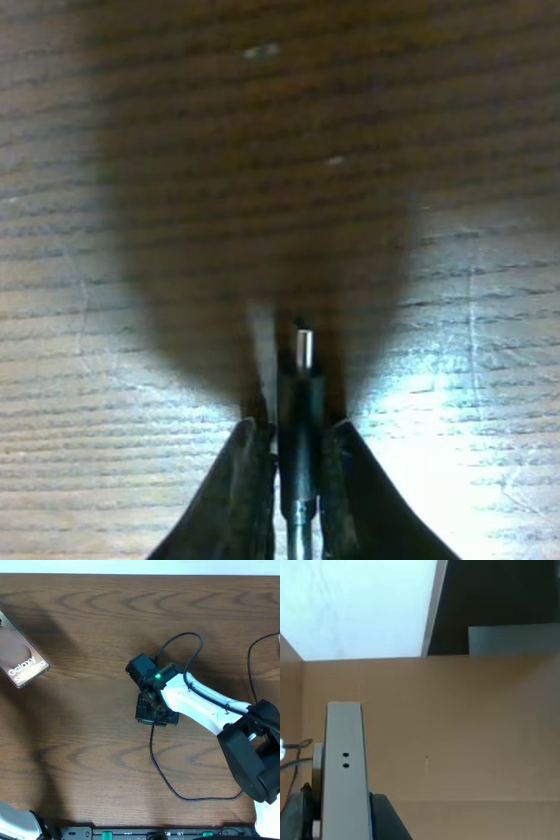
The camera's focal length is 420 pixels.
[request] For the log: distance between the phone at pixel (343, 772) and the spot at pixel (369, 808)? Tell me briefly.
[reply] Approximately 0.011 m.
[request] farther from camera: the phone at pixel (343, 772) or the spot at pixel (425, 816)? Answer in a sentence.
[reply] The spot at pixel (425, 816) is further.
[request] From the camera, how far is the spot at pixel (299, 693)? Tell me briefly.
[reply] About 1.207 m.
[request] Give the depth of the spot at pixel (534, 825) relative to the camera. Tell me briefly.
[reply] About 1.161 m from the camera.
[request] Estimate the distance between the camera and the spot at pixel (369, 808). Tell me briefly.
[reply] About 0.084 m.
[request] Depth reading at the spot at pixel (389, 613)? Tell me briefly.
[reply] Maybe 0.917 m.
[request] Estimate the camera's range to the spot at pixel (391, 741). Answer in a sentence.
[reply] I'd estimate 1.212 m.
